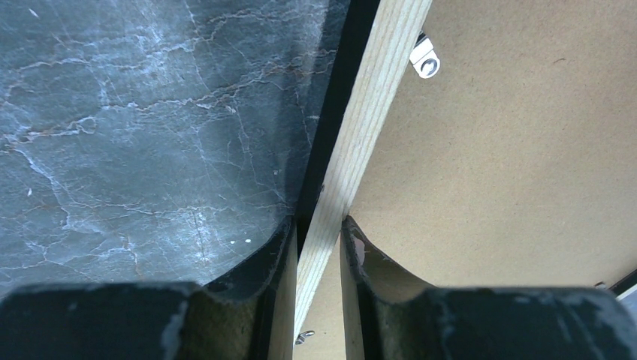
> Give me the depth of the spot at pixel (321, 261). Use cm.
14.9 cm
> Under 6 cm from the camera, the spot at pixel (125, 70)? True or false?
false
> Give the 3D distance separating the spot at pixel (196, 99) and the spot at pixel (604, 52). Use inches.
6.0 in
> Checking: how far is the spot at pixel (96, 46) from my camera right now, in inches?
3.5 in
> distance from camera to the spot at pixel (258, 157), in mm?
128 mm
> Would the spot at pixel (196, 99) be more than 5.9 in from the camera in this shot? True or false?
false
